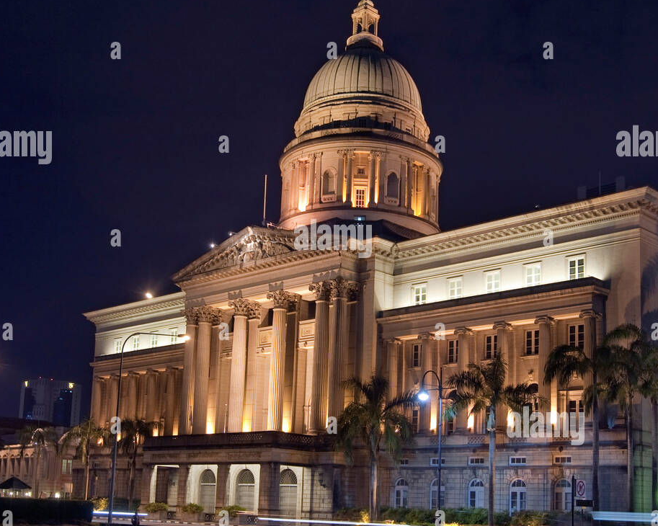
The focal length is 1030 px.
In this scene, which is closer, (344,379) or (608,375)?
(608,375)

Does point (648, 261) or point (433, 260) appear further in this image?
point (433, 260)

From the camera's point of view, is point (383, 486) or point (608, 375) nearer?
point (608, 375)

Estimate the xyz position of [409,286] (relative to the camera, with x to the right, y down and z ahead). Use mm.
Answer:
(6227, 1810, 79776)

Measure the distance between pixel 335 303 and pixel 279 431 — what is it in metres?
10.5

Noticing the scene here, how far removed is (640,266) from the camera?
64551mm

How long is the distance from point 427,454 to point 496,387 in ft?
39.3

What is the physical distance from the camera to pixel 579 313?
65538 millimetres

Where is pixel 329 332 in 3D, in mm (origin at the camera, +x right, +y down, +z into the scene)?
(2, 5329, 79205)

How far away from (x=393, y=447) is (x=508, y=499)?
8150 mm

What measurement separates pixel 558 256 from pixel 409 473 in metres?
18.5

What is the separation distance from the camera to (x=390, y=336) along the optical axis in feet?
254

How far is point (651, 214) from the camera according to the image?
217ft

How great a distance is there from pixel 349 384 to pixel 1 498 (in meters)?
26.2

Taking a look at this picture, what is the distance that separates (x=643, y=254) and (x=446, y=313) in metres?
14.9

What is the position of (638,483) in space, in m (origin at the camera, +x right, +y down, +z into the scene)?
(18.10, 12.89, 60.41)

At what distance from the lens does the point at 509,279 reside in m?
72.6

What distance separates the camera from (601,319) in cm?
6559

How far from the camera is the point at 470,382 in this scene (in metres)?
63.2

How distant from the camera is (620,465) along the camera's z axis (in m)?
60.4

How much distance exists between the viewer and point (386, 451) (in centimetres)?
7318
